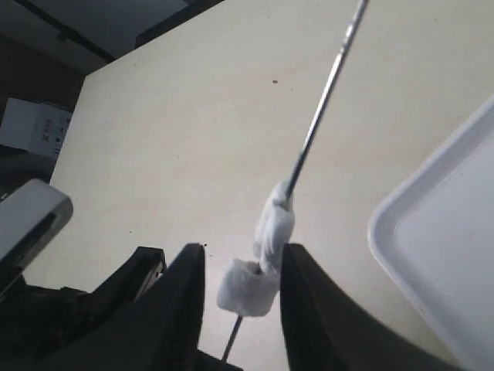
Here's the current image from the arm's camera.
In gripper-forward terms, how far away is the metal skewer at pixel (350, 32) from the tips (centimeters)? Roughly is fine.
31cm

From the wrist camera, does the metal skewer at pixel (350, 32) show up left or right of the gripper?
right

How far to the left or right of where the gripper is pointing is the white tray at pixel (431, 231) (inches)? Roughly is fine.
right: 5in

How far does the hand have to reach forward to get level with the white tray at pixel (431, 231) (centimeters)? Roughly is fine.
14cm

